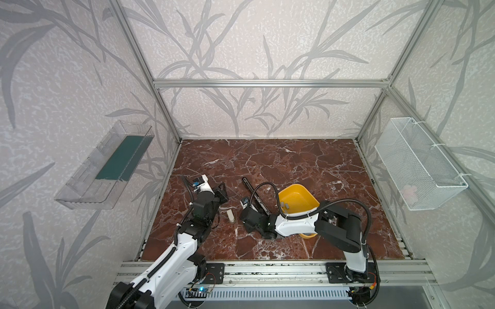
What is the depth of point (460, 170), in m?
0.63
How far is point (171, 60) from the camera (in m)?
0.89
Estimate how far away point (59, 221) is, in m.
0.54
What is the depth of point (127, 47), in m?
0.80
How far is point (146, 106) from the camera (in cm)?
94.6
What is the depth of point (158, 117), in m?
1.06
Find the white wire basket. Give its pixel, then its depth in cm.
(420, 182), 78.2 cm
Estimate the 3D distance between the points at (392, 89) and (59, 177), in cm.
136.0
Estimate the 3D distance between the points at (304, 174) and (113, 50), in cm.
101.7
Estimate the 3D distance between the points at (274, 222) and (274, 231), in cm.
2.9
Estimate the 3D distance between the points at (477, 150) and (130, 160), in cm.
113.5
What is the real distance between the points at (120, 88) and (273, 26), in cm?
68.0
